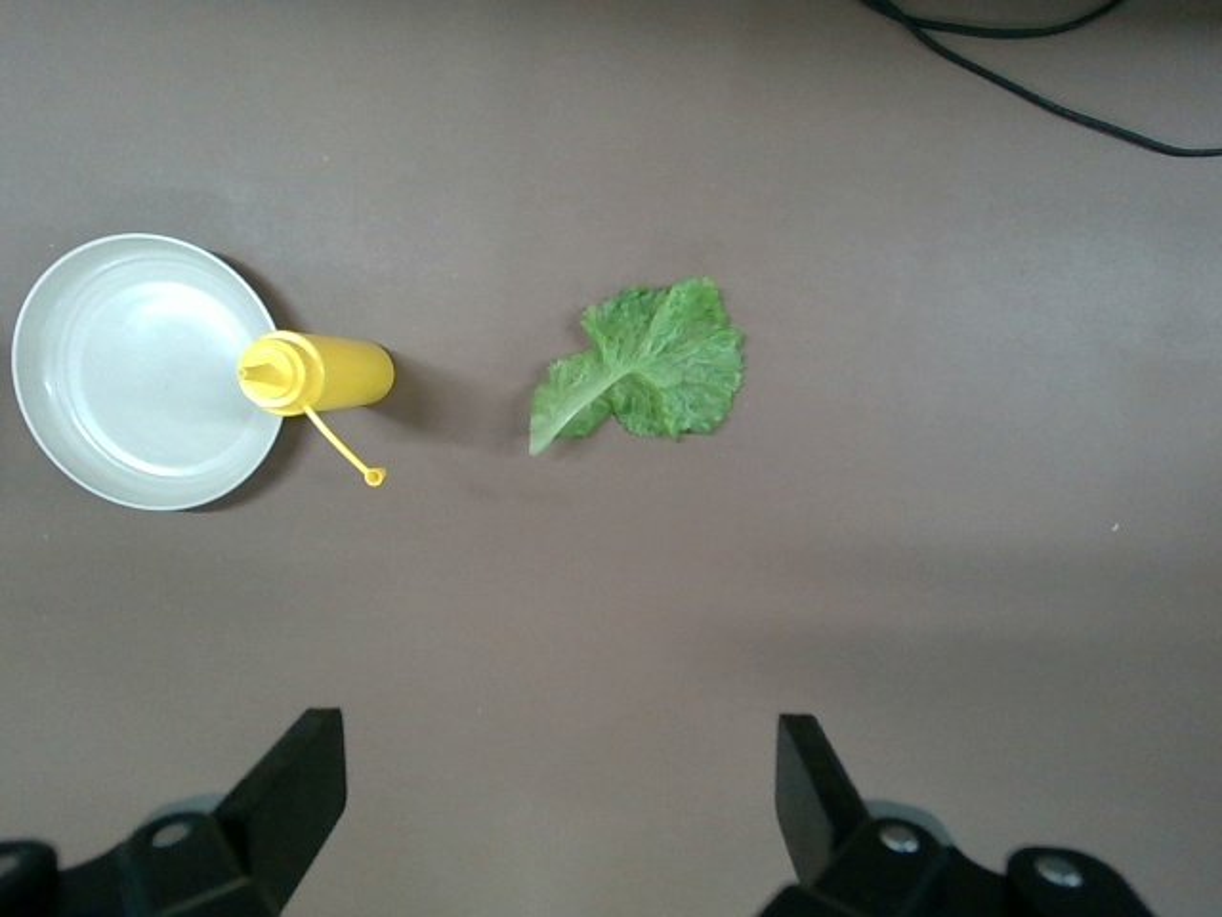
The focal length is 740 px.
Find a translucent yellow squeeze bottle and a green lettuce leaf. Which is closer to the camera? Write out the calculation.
Translucent yellow squeeze bottle: pixel (294, 373), depth ≈ 40.0 cm
Green lettuce leaf: pixel (659, 367), depth ≈ 52.9 cm
Compare the depths: 40.0 < 52.9
Closer: translucent yellow squeeze bottle
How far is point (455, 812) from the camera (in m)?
0.60
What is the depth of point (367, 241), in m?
0.54
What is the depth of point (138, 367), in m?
0.55
